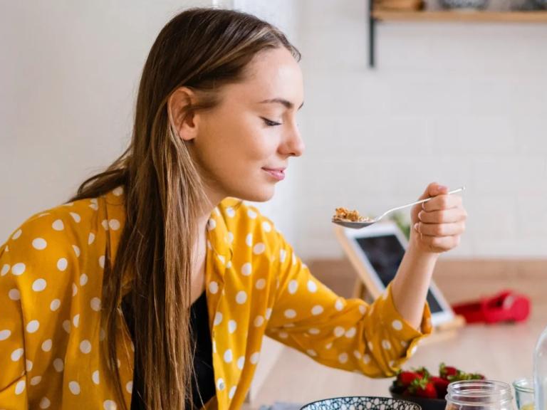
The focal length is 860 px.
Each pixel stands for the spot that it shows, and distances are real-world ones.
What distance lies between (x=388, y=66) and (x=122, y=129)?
116cm

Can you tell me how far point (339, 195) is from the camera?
2548mm

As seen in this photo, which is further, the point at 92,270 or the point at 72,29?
the point at 72,29

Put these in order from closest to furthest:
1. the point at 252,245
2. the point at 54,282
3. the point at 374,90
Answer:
the point at 54,282, the point at 252,245, the point at 374,90

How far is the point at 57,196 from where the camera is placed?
1576 mm

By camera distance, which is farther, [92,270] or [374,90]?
[374,90]

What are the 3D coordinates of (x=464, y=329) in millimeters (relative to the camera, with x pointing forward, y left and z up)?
(2313, -512, -335)

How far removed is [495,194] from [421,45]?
0.49 m

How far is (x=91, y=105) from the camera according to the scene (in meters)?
1.56

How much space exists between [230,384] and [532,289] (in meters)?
1.39

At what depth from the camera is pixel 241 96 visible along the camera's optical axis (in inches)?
48.8

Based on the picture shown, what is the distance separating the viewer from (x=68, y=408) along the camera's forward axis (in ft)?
4.10

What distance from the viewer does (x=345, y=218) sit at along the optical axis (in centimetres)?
135

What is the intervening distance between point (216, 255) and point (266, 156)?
0.23 m

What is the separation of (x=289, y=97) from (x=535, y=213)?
150 centimetres

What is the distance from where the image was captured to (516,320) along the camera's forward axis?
2366mm

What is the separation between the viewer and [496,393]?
3.15 ft

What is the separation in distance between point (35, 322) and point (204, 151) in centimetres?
34

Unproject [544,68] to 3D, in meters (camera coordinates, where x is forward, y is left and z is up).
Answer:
(2.51, -0.79, 0.40)

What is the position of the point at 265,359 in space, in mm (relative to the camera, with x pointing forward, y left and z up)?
(1837, 18, -329)

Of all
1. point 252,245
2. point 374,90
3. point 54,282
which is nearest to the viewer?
point 54,282

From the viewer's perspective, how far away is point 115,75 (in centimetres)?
155
